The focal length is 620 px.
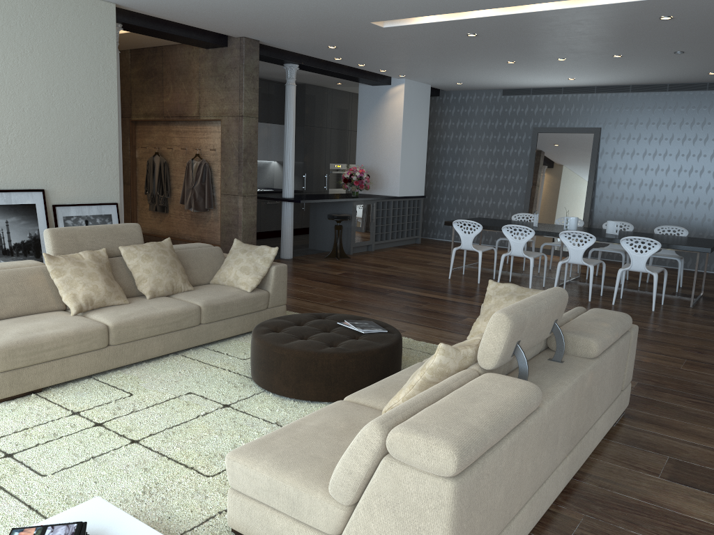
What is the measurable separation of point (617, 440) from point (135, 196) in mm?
7934

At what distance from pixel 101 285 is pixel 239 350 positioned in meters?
1.13

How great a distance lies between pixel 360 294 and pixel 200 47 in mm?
3835

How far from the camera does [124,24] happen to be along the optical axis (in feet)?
22.2

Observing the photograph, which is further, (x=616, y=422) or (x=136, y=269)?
(x=136, y=269)

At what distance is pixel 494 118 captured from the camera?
11840 mm

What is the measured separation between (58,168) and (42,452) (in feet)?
12.2

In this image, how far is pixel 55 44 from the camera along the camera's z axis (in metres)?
5.82

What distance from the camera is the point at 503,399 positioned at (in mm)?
2243

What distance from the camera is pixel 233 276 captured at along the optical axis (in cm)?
539

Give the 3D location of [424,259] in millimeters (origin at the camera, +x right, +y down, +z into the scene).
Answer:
(1110, -131, 10094)

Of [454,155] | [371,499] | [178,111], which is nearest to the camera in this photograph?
[371,499]

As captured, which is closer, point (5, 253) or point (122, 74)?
point (5, 253)

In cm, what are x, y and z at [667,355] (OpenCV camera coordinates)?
(266, 76, 530)

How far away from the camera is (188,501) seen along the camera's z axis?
8.94 ft

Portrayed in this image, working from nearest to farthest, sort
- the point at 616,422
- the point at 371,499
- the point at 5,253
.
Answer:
the point at 371,499, the point at 616,422, the point at 5,253

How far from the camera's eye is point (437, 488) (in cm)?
188

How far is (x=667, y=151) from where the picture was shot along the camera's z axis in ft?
33.4

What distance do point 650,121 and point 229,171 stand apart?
699 cm

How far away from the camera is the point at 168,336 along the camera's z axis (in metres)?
4.59

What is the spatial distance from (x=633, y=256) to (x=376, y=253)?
14.8 feet

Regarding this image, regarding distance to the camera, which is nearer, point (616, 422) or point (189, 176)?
point (616, 422)

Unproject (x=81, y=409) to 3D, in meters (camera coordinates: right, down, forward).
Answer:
(-1.61, 0.84, 3.63)
